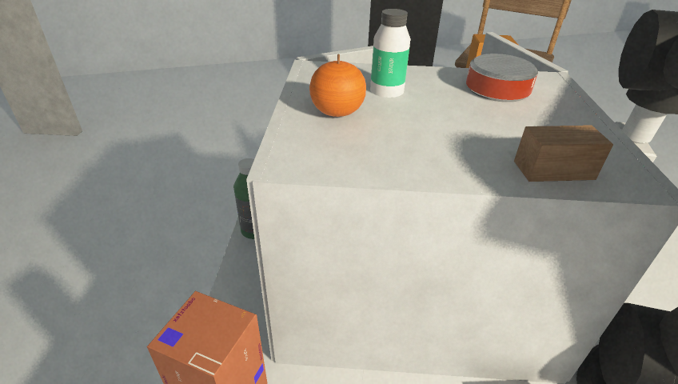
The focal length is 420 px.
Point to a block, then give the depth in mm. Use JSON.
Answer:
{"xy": [562, 153], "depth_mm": 379}

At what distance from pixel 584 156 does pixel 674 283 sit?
0.504m

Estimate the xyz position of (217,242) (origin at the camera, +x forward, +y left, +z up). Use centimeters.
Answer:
(171.3, 49.5, -20.7)

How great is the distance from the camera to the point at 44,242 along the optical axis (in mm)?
1693

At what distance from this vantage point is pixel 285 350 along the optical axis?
554 mm

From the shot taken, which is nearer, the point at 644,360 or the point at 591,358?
the point at 644,360

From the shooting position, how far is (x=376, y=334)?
52.0 cm

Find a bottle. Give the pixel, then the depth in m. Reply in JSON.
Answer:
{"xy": [390, 54], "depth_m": 0.504}

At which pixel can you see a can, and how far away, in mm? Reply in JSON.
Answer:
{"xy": [501, 78], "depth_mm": 515}

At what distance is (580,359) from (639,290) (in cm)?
25.8

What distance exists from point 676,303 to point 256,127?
214.7cm

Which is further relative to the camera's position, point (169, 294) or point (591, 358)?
point (169, 294)

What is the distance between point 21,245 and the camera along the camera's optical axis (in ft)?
5.500

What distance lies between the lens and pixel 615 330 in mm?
509

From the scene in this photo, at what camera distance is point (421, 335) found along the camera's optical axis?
516 millimetres

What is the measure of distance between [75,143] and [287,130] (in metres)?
2.294

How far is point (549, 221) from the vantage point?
0.393 meters

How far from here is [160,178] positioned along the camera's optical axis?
2.050 meters

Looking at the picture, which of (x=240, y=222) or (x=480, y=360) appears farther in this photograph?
(x=240, y=222)

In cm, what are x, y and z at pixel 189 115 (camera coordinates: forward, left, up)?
(257.1, 91.4, 46.8)
